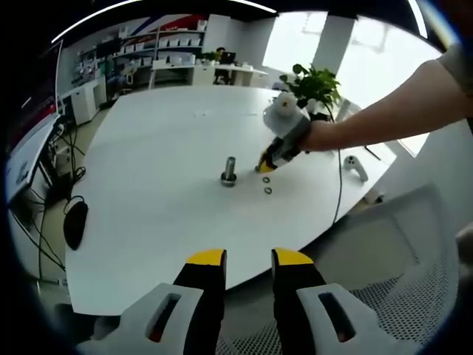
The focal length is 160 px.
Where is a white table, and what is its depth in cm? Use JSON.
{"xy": [148, 148], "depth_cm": 38.8}
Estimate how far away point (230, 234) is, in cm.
27.4
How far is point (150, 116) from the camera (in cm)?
52.4
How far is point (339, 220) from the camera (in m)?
0.36
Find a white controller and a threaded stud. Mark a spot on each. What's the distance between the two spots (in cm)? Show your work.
White controller: pixel (355, 166), depth: about 51.5 cm
Threaded stud: pixel (228, 170), depth: about 33.0 cm
Difference in the image plane: about 46.9 cm
Depth difference = 51.5 - 33.0 = 18.5 cm
Straight-line distance = sqrt(difference in the image plane^2 + depth difference^2) = sqrt(46.9^2 + 18.5^2) = 50.4 cm
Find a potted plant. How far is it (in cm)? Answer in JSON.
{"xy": [314, 84], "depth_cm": 77.7}
